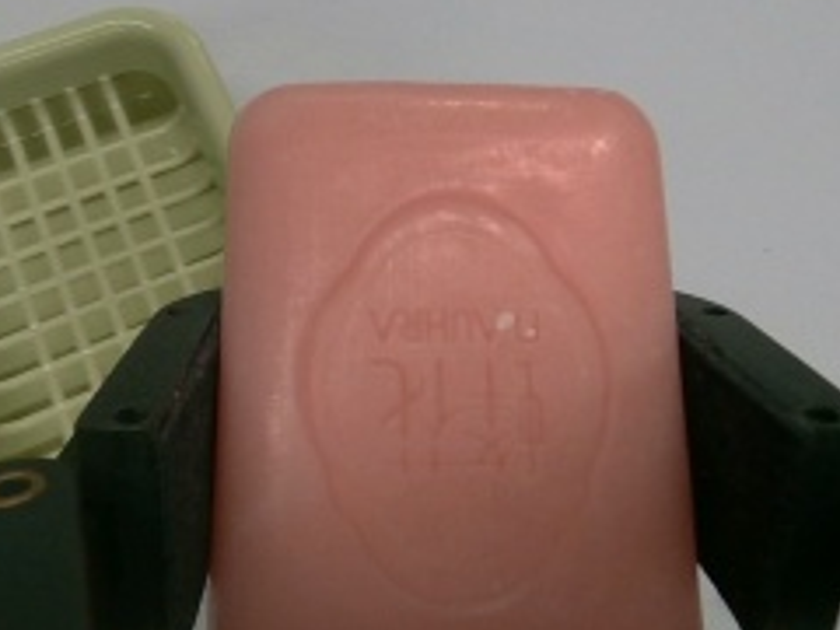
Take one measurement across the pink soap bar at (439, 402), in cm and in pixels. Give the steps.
Real size ≈ 4.8 cm
Edge pixels: (222, 402), (677, 402)
Size in the image = 677 − 222 = 455 px
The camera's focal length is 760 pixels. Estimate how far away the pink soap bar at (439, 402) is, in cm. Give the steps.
Depth = focal length × real size ÷ size in the image = 760 × 4.8 ÷ 455 = 8.0 cm
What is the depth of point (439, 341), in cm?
7.9
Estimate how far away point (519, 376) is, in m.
0.079
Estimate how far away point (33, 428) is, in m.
0.160
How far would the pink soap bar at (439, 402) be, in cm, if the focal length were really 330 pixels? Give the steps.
Depth = focal length × real size ÷ size in the image = 330 × 4.8 ÷ 455 = 3.5 cm
